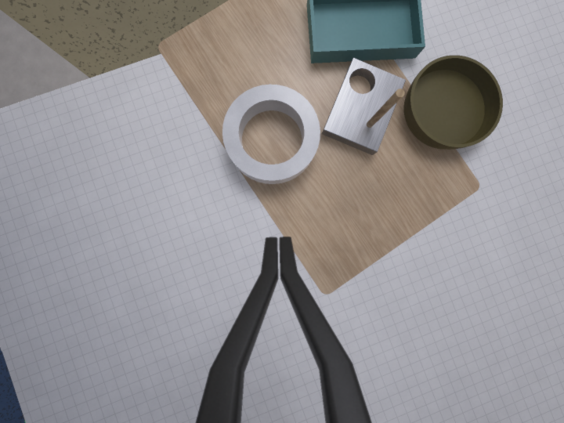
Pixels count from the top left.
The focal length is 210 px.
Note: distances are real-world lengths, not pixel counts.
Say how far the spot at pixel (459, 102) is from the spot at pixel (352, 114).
14.3 centimeters
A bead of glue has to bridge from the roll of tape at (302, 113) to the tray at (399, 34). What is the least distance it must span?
5.6 centimeters
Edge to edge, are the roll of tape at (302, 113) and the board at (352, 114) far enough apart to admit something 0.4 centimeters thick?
Yes
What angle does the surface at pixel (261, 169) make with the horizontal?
0°
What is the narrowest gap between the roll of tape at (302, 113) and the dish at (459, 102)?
11.3 centimeters
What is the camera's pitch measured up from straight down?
3°
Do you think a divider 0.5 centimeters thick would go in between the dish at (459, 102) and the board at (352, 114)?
Yes
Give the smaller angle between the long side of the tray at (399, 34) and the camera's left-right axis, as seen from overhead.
4°
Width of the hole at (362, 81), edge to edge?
3.2 centimeters
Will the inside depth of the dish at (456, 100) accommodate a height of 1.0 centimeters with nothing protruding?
Yes
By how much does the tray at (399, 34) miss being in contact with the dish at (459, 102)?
2.0 centimeters
